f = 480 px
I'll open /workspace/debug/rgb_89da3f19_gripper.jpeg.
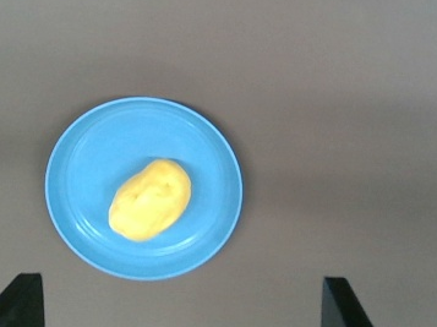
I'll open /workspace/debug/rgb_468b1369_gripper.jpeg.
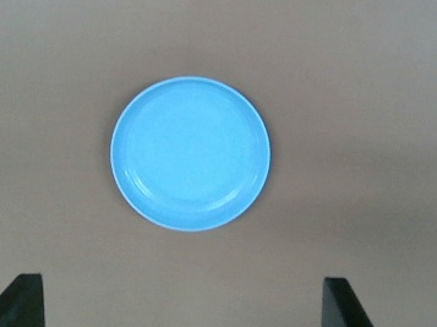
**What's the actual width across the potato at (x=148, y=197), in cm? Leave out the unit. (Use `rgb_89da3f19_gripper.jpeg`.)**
6.1

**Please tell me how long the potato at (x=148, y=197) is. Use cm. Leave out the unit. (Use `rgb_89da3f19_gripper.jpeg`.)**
8.8

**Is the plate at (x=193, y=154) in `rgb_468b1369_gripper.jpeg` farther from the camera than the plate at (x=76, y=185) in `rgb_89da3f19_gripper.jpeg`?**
Yep

